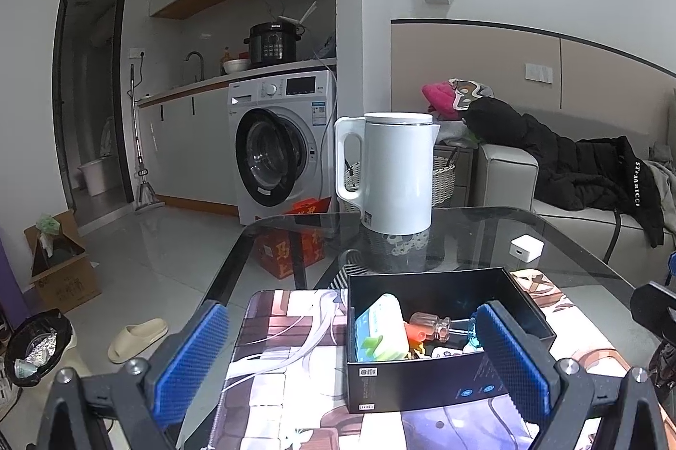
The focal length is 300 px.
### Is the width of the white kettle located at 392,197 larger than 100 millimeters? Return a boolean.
true

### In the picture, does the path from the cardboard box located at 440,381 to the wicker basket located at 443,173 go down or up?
up

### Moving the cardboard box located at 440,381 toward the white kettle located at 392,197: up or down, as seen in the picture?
up

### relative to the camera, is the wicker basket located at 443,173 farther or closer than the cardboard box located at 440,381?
farther

